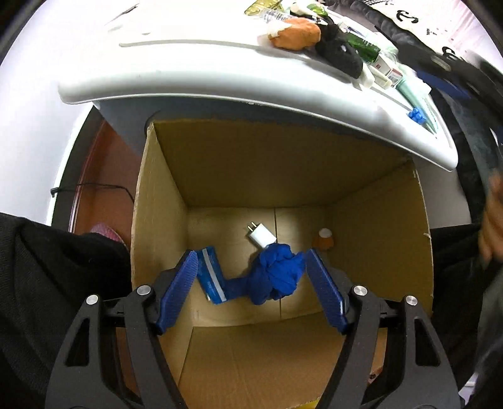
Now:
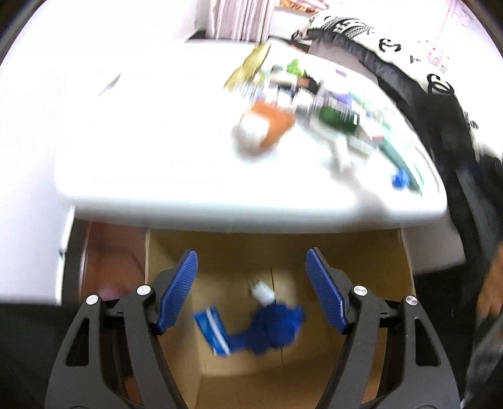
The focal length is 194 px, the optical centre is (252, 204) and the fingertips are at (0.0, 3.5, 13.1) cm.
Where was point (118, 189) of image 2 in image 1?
[127, 66]
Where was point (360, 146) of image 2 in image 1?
[379, 73]
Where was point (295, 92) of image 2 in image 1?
[316, 20]
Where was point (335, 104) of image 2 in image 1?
[357, 34]
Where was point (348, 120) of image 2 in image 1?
[369, 46]
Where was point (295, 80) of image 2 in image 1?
[316, 14]
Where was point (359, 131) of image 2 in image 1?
[378, 60]
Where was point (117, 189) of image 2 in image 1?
[126, 67]
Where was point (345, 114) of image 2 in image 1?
[367, 42]
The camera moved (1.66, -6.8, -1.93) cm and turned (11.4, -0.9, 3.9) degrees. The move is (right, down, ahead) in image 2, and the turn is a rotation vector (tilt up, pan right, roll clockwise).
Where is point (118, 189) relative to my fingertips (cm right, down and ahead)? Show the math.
Match in image 1: (127, 66)
Lens distortion: too large to triangulate
Depth: about 14.4 cm
Right of the camera: about -12.1 cm
Down from the camera: about -1.4 cm
From the fingertips = (right, down, depth) - fingertips = (-12.1, -1.4, 14.4) - (0.0, 3.5, 13.1) = (-12.1, -4.9, 1.3) cm
Between the fingers? no
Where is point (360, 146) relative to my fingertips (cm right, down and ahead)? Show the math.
Match in image 1: (379, 73)
Lens distortion: too large to triangulate
Depth: about 21.1 cm
Right of the camera: about 13.8 cm
Down from the camera: about -7.4 cm
From the fingertips = (right, down, depth) - fingertips = (13.8, -7.4, 21.1) - (0.0, 3.5, 13.1) = (13.8, -10.9, 8.0) cm
Between the fingers? no
